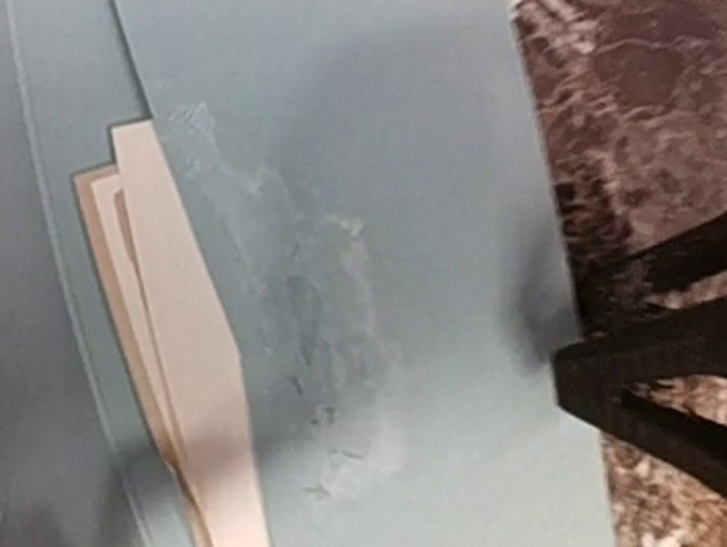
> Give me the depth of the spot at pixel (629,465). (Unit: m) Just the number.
0.179
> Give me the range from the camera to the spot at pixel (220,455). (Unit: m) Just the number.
0.133
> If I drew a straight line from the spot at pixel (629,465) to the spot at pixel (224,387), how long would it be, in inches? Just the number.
4.5
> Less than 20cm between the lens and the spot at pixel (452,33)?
Yes.
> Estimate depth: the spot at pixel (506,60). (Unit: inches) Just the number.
6.2
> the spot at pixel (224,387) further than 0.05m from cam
Yes.
